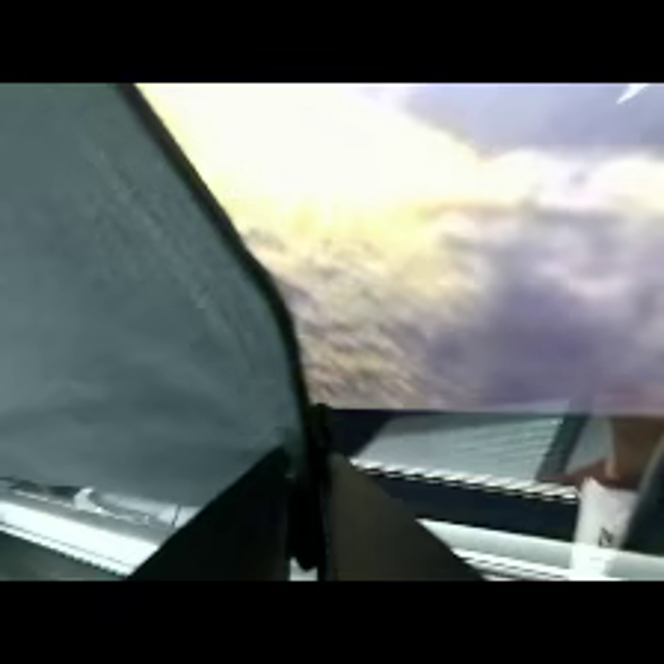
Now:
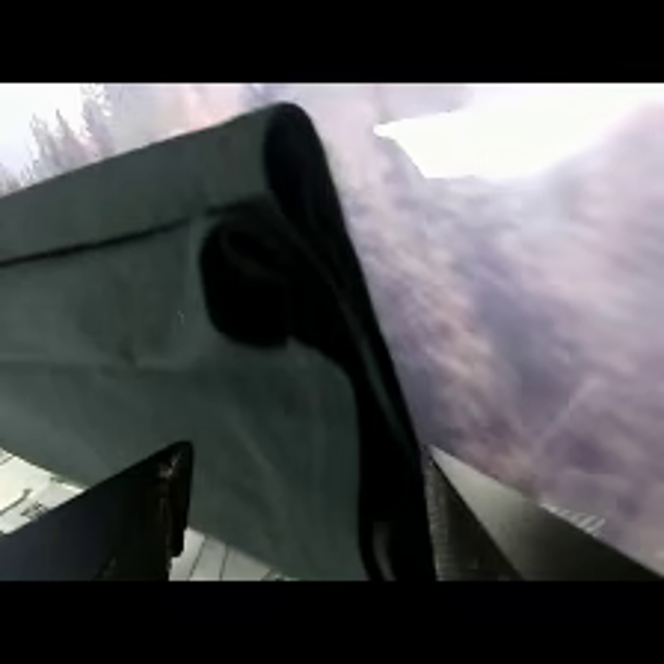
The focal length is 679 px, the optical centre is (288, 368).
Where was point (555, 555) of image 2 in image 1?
on the gripper
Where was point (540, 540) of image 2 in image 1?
on the gripper
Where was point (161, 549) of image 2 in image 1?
on the gripper
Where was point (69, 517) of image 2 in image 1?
on the gripper
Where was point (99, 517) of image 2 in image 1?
on the gripper
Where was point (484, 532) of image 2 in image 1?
on the gripper
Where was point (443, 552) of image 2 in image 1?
on the gripper
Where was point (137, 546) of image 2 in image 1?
on the gripper
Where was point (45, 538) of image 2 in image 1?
on the gripper
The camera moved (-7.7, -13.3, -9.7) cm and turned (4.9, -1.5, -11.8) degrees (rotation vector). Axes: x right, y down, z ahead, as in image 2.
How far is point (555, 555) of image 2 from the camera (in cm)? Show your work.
In image 1: it moves with the camera, so can't triangulate
Estimated depth ≈ 10.8 cm
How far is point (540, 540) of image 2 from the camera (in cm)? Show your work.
In image 1: it moves with the camera, so can't triangulate
Estimated depth ≈ 11.3 cm
